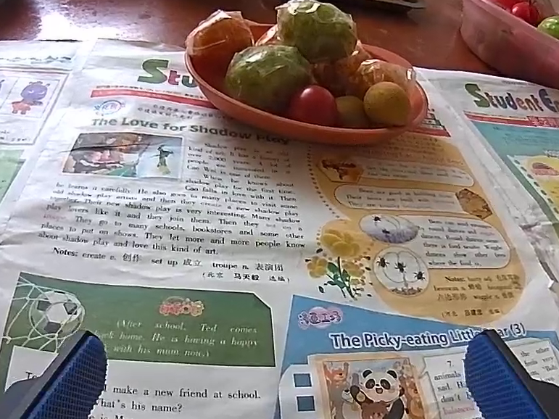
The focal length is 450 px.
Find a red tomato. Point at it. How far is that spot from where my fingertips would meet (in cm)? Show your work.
Where the fingertips would meet: at (282, 333), depth ≈ 13.1 cm
Red tomato: at (313, 104), depth ≈ 23.7 cm
Forward = object depth − fingertip depth = 23.7 − 13.1 = 10.6 cm
Right of the fingertips ≈ 1.7 cm
Down from the fingertips ≈ -9.5 cm
Distance = √(forward² + right² + down²) = √(10.6² + 1.7² + (-9.5)²) = 14.3 cm
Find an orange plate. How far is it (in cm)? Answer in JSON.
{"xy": [265, 120], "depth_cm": 23.1}
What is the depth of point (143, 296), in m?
0.169
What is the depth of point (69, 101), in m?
0.247
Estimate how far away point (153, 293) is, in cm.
17.1
